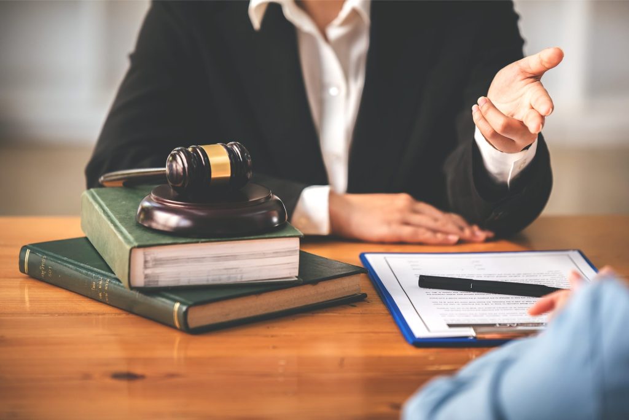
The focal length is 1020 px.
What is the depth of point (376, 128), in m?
1.48
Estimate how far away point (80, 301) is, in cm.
90.8
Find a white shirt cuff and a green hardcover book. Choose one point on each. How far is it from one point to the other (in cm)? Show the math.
White shirt cuff: at (503, 159), depth ≈ 117.2 cm
Green hardcover book: at (195, 300), depth ≈ 82.7 cm
Offset in the image plane ≈ 34.0 cm
Depth offset = 117.2 - 82.7 = 34.5 cm
Total distance = √(offset in the image plane² + depth offset²) = √(34.0² + 34.5²) = 48.4 cm
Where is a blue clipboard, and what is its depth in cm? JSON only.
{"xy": [439, 340], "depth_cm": 81.7}
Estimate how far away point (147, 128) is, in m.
1.37
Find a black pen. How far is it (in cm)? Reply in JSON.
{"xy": [486, 287], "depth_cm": 91.8}
